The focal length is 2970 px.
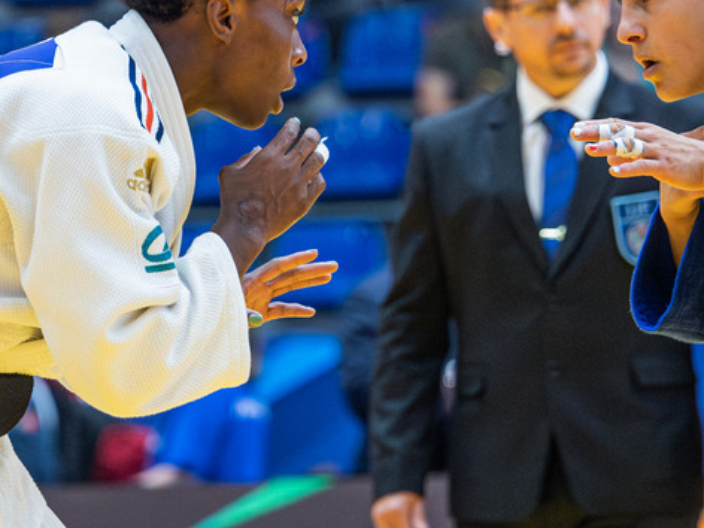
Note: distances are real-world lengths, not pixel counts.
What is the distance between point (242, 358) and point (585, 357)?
2.25 metres

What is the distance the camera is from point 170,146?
17.0 ft

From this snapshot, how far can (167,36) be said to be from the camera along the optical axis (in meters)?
5.45

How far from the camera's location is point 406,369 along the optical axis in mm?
7646

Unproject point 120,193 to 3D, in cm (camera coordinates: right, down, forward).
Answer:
(-37, -11, 474)

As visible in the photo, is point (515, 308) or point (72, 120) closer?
point (72, 120)

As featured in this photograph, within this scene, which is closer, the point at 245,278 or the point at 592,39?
the point at 245,278

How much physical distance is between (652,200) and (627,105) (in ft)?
1.49

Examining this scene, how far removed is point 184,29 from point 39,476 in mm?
5621

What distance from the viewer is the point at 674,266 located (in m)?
5.95

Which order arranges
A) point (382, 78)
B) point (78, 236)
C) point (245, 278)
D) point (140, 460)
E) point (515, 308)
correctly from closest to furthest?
point (78, 236), point (245, 278), point (515, 308), point (140, 460), point (382, 78)

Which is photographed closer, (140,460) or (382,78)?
(140,460)

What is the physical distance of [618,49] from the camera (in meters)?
12.8

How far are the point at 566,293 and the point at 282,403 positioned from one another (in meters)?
6.98

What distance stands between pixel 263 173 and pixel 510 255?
207 centimetres

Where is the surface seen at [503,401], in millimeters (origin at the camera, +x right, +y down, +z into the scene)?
(371, 338, 7272)

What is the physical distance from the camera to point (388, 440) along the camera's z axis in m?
7.60

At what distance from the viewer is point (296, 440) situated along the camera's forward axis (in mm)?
14153

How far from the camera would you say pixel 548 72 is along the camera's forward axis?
24.7ft

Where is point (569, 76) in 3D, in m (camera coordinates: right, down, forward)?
(0.55, -0.47, 7.52)

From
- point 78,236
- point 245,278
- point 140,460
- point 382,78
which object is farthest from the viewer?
point 382,78

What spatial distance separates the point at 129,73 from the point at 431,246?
2.58 metres

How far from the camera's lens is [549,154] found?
7.49 meters
